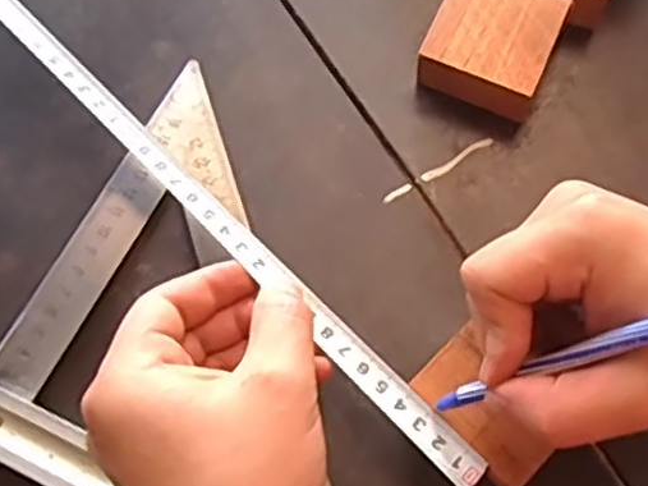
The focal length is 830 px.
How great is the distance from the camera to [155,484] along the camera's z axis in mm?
272

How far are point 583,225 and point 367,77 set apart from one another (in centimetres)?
16.3

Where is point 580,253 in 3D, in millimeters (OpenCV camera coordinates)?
(84, 3, 263)

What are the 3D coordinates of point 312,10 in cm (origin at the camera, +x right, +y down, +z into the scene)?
(-0.5, -11.6, 40.8)

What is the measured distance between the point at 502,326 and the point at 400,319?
3.38 inches

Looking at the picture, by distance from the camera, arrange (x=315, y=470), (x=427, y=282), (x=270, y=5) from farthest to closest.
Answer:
(x=270, y=5), (x=427, y=282), (x=315, y=470)

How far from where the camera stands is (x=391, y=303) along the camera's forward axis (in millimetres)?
362

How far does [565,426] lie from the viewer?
266 mm

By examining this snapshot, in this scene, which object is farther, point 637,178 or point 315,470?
point 637,178

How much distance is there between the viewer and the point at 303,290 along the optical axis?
332 mm

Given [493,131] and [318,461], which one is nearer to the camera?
[318,461]

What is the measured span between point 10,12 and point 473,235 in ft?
0.744

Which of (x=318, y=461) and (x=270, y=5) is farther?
(x=270, y=5)

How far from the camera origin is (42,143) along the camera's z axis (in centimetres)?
39.3

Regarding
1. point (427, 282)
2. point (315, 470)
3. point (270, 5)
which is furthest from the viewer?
point (270, 5)

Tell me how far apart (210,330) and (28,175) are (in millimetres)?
129

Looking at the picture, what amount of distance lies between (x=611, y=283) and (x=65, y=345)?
0.226m

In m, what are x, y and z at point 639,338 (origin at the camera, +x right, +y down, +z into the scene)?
(0.101, 0.030, 0.257)

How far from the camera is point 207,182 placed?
382mm

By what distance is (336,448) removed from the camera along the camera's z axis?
345mm

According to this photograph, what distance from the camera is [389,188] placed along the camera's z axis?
37.7 cm

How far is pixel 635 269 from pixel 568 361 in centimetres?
3.9

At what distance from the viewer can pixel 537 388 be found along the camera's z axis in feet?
0.903
